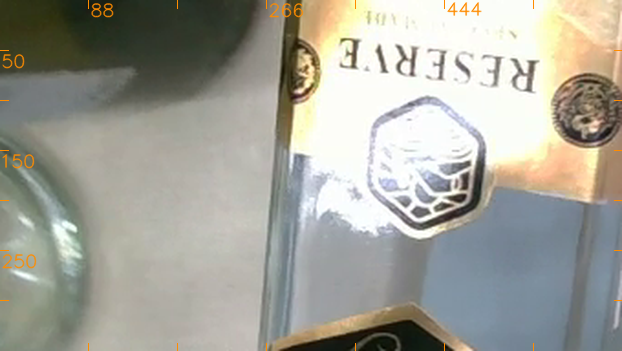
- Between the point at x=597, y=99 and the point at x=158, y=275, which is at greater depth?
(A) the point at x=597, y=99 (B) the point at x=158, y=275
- B
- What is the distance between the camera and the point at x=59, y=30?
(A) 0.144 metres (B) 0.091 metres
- A
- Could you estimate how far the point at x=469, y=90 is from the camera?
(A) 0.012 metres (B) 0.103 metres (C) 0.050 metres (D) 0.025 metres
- B
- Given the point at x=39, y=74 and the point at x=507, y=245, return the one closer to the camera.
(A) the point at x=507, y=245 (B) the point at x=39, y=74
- A
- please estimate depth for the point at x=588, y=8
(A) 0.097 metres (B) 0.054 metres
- A
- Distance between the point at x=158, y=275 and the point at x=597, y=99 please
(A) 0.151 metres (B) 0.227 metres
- A
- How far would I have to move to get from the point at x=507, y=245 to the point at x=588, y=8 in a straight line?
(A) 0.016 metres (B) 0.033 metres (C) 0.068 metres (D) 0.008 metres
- B
